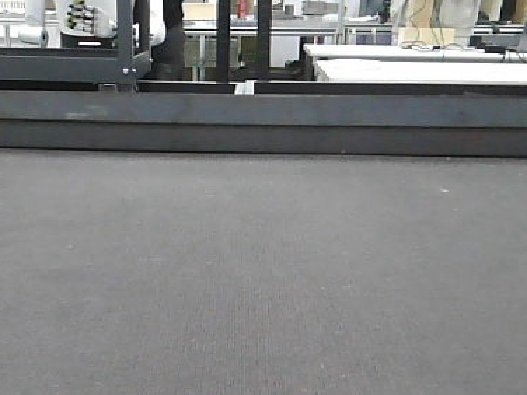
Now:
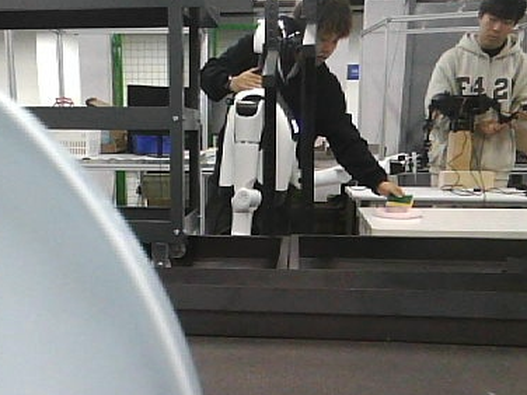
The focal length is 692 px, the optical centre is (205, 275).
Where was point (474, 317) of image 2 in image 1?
[431, 126]
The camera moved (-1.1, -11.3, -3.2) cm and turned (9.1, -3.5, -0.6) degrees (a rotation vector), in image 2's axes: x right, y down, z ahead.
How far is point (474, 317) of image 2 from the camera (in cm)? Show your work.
Match in image 1: (431, 126)
Lens distortion: small
Corrected for the turn = (431, 126) rotated by (-9.1, 3.5, 0.6) degrees = (474, 239)
Disparity in y = 239 - 317 = -78 px
Pixels from centre = 239 - 275 = -36 px
Depth = (focal length * move down - pixels from centre * move ahead) / disparity = (692 * (-11.3) - (-36) * (-3.2)) / (-78) = (-7819.6 - 115.2) / (-78) = -7934.8 / (-78) = 101.7 cm
